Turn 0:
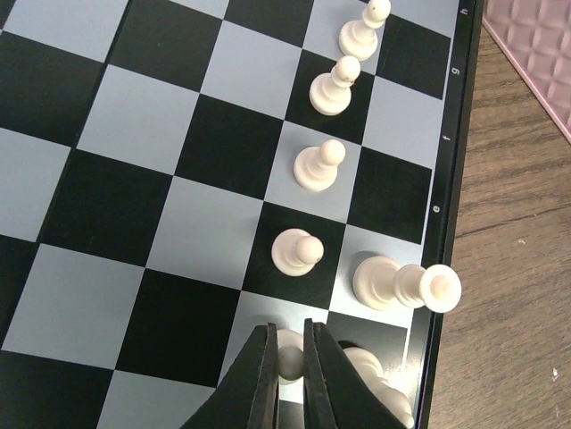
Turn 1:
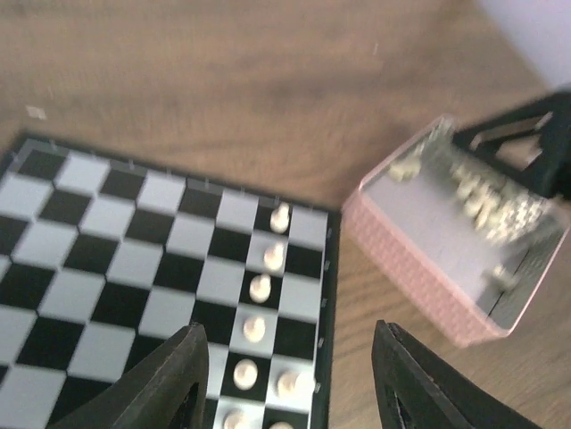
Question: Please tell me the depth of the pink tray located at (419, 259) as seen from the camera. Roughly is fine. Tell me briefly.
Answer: 29 centimeters.

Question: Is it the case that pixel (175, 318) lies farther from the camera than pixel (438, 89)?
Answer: No

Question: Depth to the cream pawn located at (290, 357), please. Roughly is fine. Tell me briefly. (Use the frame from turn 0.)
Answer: Roughly 9 centimeters.

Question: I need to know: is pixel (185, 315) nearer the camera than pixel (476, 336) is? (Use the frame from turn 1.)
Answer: Yes

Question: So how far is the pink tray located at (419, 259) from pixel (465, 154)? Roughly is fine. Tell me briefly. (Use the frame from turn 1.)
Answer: Around 9 centimeters, point to point.

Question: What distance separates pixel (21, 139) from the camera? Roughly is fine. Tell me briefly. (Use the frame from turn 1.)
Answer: Estimated at 28 centimeters.

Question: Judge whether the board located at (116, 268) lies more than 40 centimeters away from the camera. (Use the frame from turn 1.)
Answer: No

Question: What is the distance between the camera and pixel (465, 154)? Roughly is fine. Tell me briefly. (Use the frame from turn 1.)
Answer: The depth is 26 centimeters.

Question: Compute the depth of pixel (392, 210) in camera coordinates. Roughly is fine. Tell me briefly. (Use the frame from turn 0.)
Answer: I'd say 13 centimeters.

